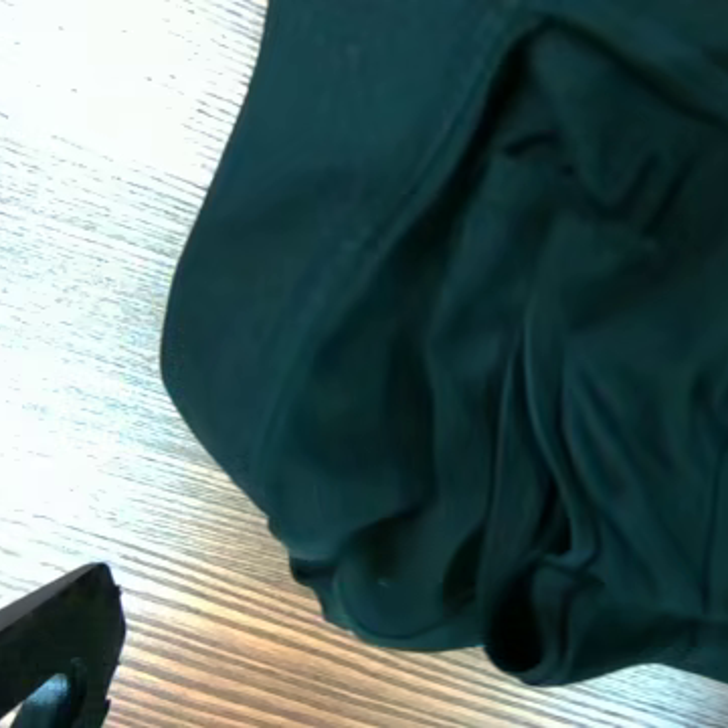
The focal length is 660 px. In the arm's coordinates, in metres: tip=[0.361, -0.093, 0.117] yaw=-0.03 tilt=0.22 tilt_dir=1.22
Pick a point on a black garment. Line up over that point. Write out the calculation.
Black garment: at (571, 383)
Where the gripper would land: (415, 379)
Error right in the picture ≈ 0.049 m
Error up in the picture ≈ -0.001 m
Picture right, in the arm's axes = (cos(yaw), sin(yaw)) = (cos(-0.03), sin(-0.03)) = (1.000, -0.030)
Picture up, in the arm's axes = (-sin(yaw), cos(yaw)) = (0.030, 1.000)
Move = error right × picture right + error up × picture up = 0.049 × (1.000, -0.030) + (-0.001) × (0.030, 1.000) = (0.049, -0.002) m
Goal = tip + move = (0.361, -0.093) + (0.049, -0.002) = (0.410, -0.095) m
Length of the move = √(0.049² + (-0.002)²) = 0.049 m
Lined up to begin with (within 0.02 m)? 0.049 ≥ 0.02, so no
